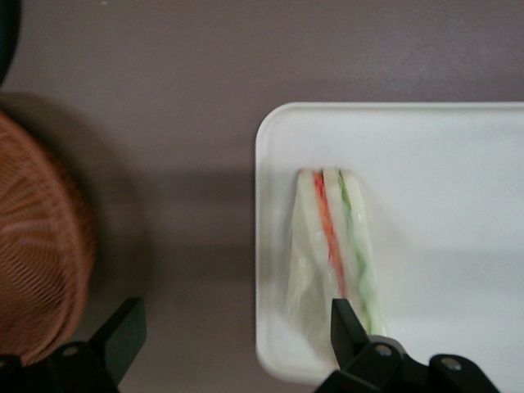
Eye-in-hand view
(1) How far is the cream tray at 442,164 beyond where the jaws currently end, along the gripper axis (cm)?
Solution: 10.8
(2) Must the jaws be moved left so they line up with the cream tray at 442,164? Write 1 for yes and 0 for no.
Solution: 0
(3) What horizontal-and-vertical displacement aligns the gripper with the sandwich at 332,246 (cm)?
Solution: right by 6.7; up by 0.0
(4) you're the gripper. is the reddish-brown wicker basket at 37,262 less than 40 cm from your fingertips? Write 1 for yes and 0 for no.
Solution: 1
(5) Does pointing the jaws straight at the cream tray at 442,164 require an upward or a downward shift in the gripper camera image?
Solution: up
